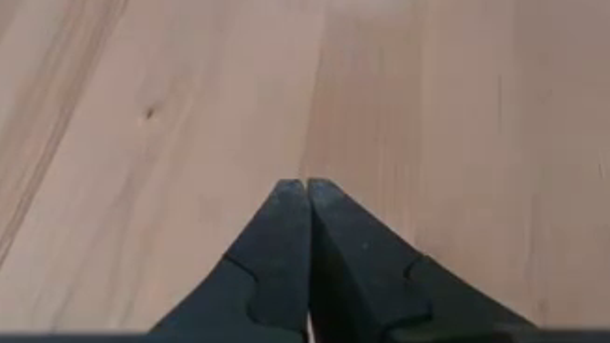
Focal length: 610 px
From this vantage point, how far off is the surface at column 521, row 219?
a) 24 cm b) 14 cm
a
Please compute the straight-line distance between the surface at column 215, row 69 and the surface at column 226, row 185.
a) 6 cm b) 13 cm
a
distance camera the surface at column 431, row 215
a) 38 cm b) 24 cm c) 61 cm d) 98 cm
b
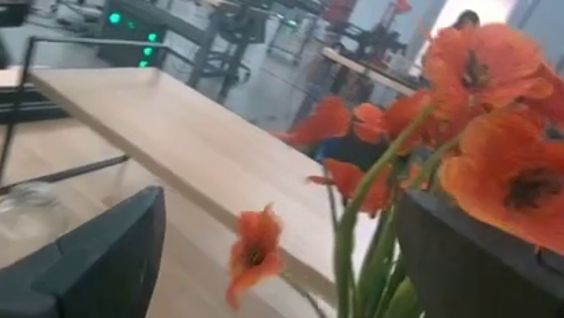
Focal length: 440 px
From this vantage point, how far off is the surface at column 345, row 68?
a) 685 cm b) 321 cm
b
Please compute the straight-line distance between the surface at column 318, row 80 and the surface at column 495, row 309.
a) 77 cm b) 125 cm c) 203 cm d) 331 cm
d
distance camera the surface at column 318, row 80
a) 332 cm b) 631 cm
a
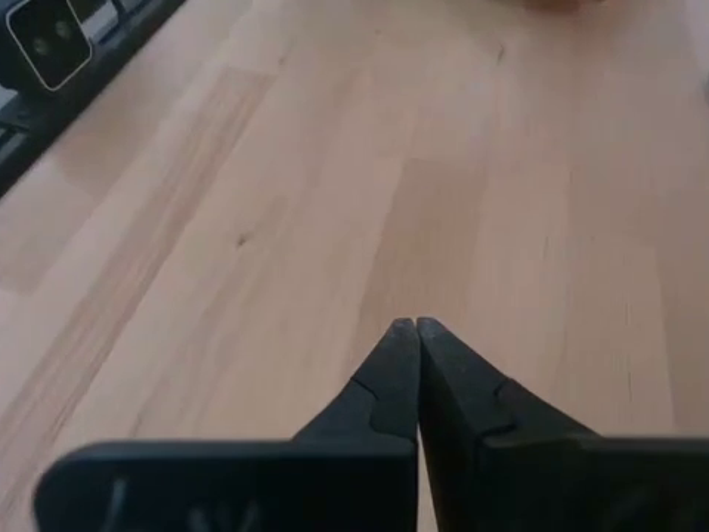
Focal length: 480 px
From this vantage point, how far off is the surface at column 635, row 203?
a) 47 cm b) 8 cm c) 14 cm d) 26 cm
d
Please compute the straight-line distance between the surface at column 535, row 104 and the surface at column 629, row 382.
a) 18 cm b) 10 cm
a
distance camera the surface at column 535, row 104
a) 30 cm b) 44 cm
a
